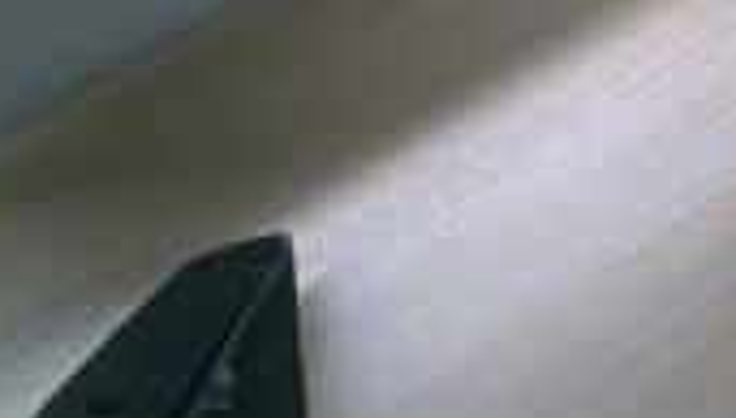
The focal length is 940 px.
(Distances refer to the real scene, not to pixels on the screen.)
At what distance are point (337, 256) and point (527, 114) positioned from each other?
0.097ft

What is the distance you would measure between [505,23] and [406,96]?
0.055 ft

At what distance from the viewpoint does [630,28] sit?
0.395 feet

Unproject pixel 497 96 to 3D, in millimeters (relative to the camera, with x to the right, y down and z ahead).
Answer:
(17, -14, 118)

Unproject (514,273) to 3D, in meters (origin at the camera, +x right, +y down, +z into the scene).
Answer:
(0.018, 0.008, 0.110)

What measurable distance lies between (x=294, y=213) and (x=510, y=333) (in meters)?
0.029

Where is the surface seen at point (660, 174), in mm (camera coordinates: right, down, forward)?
(37, -4, 114)

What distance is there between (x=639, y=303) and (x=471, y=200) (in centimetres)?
2.4

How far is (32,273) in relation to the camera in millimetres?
113

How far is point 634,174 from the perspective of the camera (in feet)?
0.373

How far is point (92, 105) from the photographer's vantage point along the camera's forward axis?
0.393 ft

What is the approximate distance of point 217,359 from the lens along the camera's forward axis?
0.075 m

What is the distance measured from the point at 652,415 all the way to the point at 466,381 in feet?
0.071

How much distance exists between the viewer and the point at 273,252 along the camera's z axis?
0.089m

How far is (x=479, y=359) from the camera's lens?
0.107 metres

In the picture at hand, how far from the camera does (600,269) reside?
0.360 feet

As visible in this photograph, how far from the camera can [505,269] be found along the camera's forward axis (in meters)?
0.110
